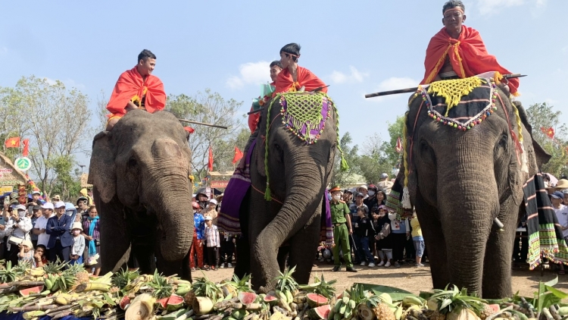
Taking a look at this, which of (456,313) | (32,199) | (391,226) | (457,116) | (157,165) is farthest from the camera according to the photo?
(32,199)

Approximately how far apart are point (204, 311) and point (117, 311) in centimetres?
83

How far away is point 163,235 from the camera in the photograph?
18.8 ft

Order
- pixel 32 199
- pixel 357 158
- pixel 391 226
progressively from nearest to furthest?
pixel 391 226, pixel 32 199, pixel 357 158

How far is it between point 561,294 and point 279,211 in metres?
2.76

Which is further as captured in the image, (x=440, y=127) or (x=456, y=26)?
(x=456, y=26)

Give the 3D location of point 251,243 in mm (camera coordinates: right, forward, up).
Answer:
(-366, 5758, -952)

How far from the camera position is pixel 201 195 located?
673 inches

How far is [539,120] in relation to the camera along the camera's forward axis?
156 ft

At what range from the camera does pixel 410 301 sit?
3.07 meters

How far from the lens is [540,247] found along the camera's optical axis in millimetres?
5156

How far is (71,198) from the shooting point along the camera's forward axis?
154ft

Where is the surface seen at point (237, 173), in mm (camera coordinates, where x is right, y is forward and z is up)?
(-605, 6574, -172)

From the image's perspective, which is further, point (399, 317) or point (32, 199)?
point (32, 199)

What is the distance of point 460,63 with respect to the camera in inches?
219

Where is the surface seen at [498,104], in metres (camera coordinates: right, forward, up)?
(1.93, 4.56, 0.50)

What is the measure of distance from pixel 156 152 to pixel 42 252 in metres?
8.33

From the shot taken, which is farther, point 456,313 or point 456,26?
point 456,26

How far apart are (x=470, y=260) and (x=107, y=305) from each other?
8.94ft

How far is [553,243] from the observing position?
515cm

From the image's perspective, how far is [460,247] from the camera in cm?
379

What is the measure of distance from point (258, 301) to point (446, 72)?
3.79 meters

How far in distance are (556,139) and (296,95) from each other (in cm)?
4787
